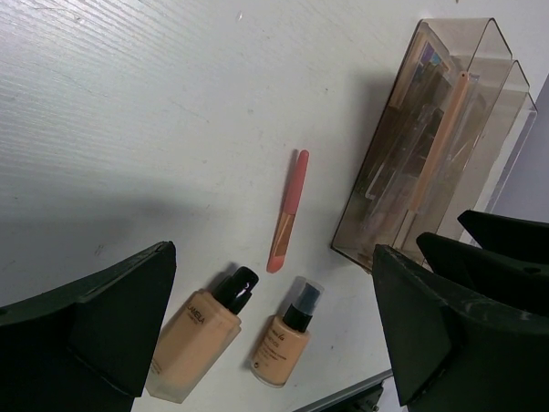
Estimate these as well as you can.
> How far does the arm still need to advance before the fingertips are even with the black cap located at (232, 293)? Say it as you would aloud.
three centimetres
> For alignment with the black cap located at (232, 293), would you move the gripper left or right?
left
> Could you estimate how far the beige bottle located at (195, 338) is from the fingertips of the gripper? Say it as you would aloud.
twelve centimetres
